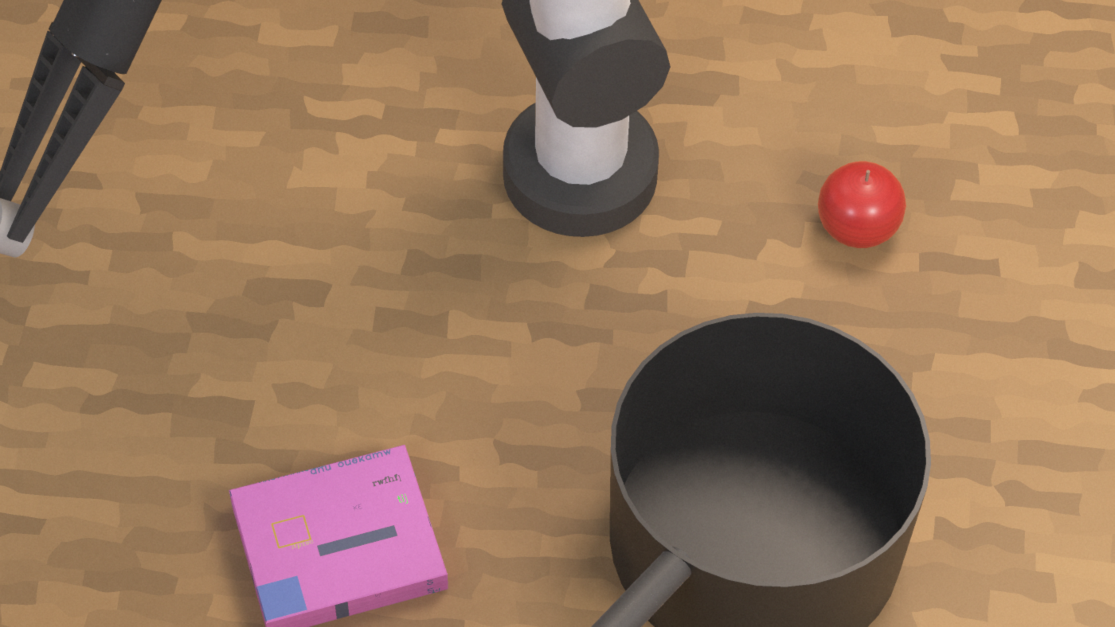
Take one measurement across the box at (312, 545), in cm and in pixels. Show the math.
Actual size ≈ 11.9 cm
Endpoints: (248, 563), (426, 515)
Size in pixels = √((426 - 248)² + (563 - 515)²) = 184 px
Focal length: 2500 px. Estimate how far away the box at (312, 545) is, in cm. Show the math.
Depth = focal length × actual size / size in pixels = 2500 × 11.9 / 184 = 161.7 cm
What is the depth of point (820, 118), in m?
1.852
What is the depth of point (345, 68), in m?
1.872
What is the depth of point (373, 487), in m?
1.643
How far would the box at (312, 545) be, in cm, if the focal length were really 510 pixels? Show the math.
Depth = focal length × actual size / size in pixels = 510 × 11.9 / 184 = 33.0 cm
